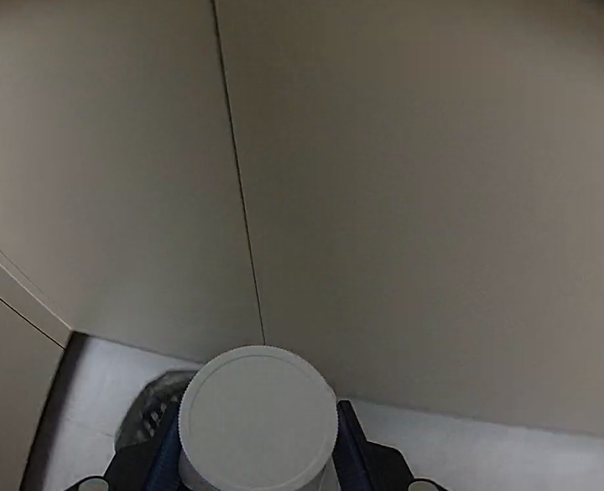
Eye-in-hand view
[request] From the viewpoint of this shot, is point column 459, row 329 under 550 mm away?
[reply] yes
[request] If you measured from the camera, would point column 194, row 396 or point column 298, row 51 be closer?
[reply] point column 194, row 396
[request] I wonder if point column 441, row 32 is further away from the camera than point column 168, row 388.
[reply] no
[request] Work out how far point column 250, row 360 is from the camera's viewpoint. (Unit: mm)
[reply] roughly 92 mm
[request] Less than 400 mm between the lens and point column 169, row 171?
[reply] yes
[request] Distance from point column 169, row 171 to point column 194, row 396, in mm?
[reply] roughly 202 mm
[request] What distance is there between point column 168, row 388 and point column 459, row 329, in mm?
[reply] roughly 389 mm
